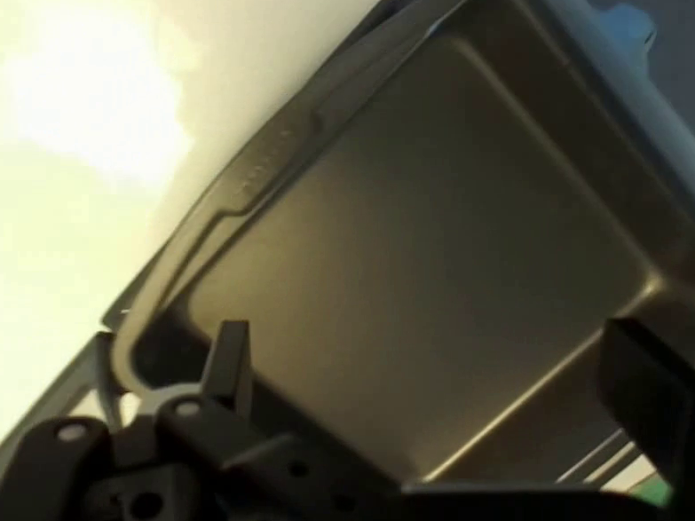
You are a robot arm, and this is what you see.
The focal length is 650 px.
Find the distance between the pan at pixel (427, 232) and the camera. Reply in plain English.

Measured from the camera, the pan at pixel (427, 232) is 0.340 m away.

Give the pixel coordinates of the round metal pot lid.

I don't see any round metal pot lid in this image.

